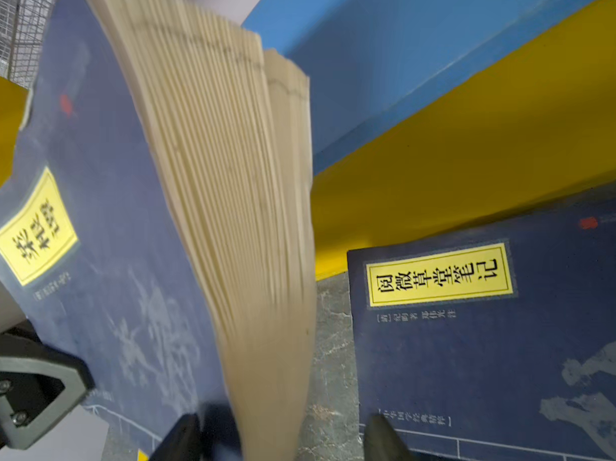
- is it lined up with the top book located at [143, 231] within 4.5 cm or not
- no
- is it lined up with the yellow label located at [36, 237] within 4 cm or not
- no
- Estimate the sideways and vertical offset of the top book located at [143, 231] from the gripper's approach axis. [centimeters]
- left: 3.3 cm; up: 5.2 cm
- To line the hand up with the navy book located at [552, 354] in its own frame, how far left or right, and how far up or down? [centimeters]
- right: 14.6 cm; down: 4.3 cm
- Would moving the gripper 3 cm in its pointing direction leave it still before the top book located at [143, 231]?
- no
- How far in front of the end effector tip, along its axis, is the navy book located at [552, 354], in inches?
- 2.8 in
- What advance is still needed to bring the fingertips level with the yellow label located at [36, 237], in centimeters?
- 5.7 cm
